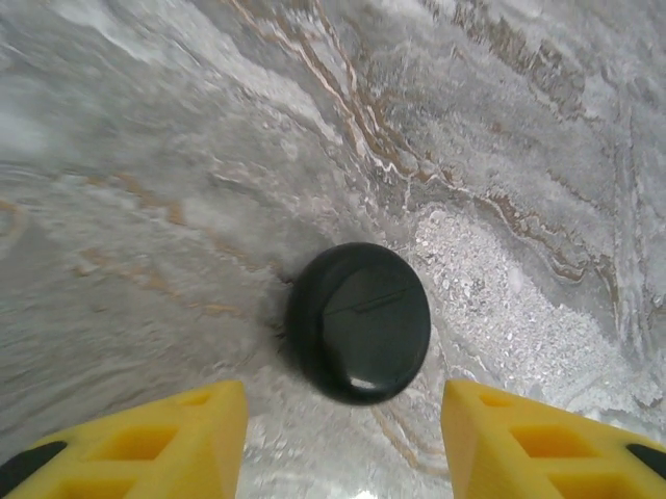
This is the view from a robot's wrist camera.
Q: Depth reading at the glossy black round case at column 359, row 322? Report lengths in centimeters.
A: 12 centimetres.
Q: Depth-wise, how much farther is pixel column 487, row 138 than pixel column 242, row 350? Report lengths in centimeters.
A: 8 centimetres.
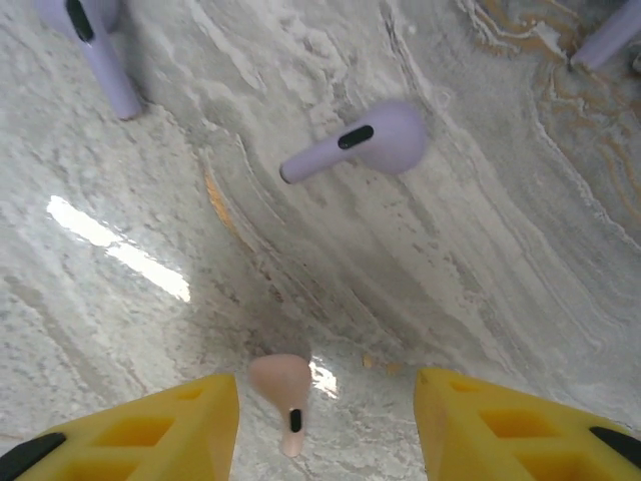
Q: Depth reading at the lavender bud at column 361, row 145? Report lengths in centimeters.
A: 8 centimetres.
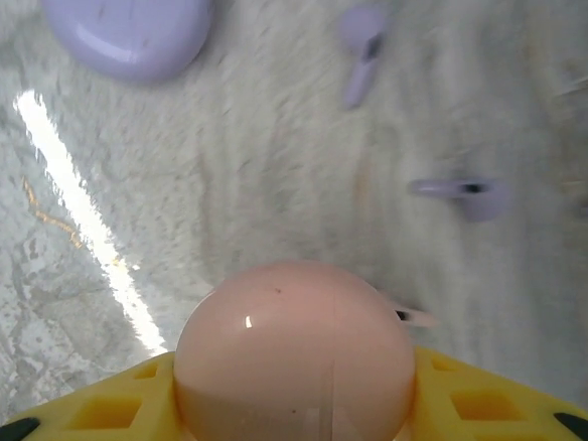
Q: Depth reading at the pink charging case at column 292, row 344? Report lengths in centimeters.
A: 7 centimetres.
